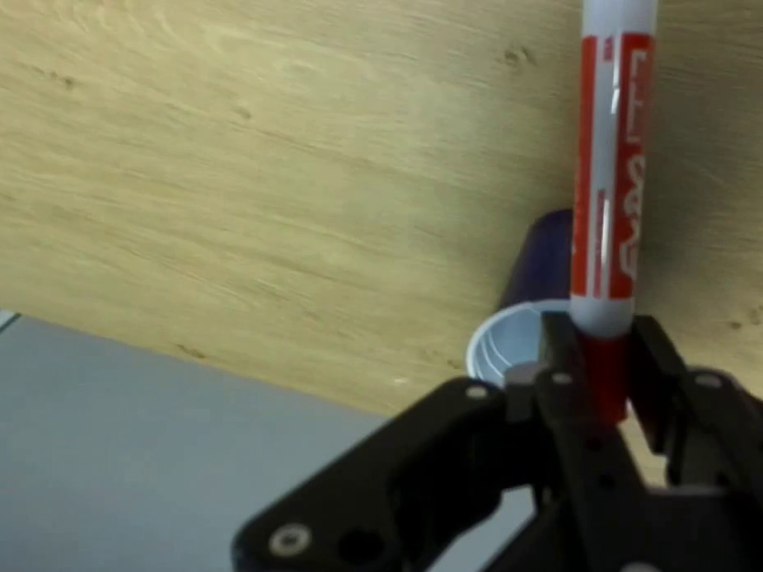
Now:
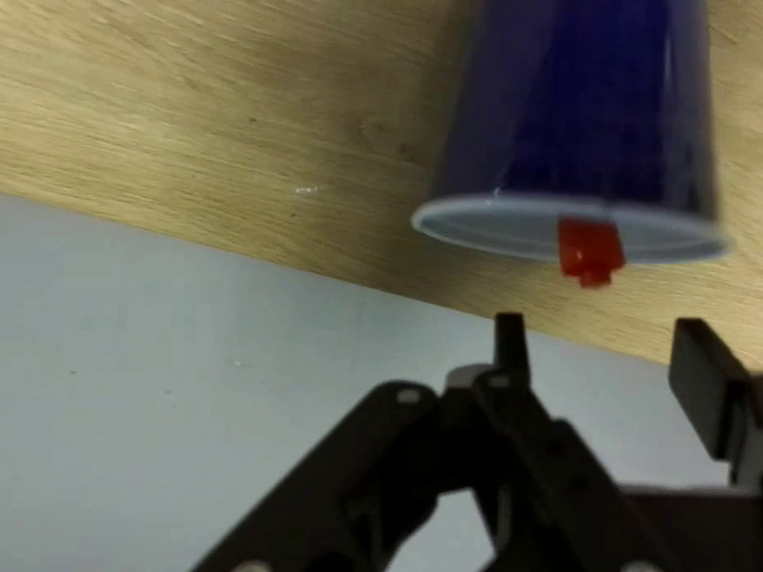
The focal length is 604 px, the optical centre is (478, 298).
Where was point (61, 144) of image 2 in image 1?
[277, 358]
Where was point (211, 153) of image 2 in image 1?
[348, 363]
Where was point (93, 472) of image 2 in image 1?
hidden
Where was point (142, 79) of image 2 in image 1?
[315, 331]
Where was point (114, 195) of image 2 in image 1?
[301, 381]
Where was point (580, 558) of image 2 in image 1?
on the gripper
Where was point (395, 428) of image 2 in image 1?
on the gripper
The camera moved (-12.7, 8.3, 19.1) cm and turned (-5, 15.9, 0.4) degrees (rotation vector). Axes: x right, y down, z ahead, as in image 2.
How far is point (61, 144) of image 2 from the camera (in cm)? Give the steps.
Same point in image 1: (277, 358)
Lens distortion: small
Without the rotation = (277, 358) rotated by (5, -15.9, -0.4) degrees = (68, 312)
Shift in y = 312 − 144 = 168 px
Pixels from centre = 312 − 298 = 14 px
Depth = (focal length × move down − pixels from centre × move ahead) ÷ shift = (604 × 8.3 − 14 × 19.1) ÷ 168 = (5013.2 − 267.4) ÷ 168 = 4745.8 ÷ 168 = 28.2 cm
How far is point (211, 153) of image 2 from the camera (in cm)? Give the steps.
Same point in image 1: (348, 363)
Lens distortion: small
Without the rotation = (348, 363) rotated by (5, -15.9, -0.4) degrees = (158, 315)
Shift in y = 315 − 153 = 162 px
Pixels from centre = 315 − 298 = 17 px
Depth = (focal length × move down − pixels from centre × move ahead) ÷ shift = (604 × 8.3 − 17 × 19.1) ÷ 162 = (5013.2 − 324.7) ÷ 162 = 4688.5 ÷ 162 = 28.9 cm
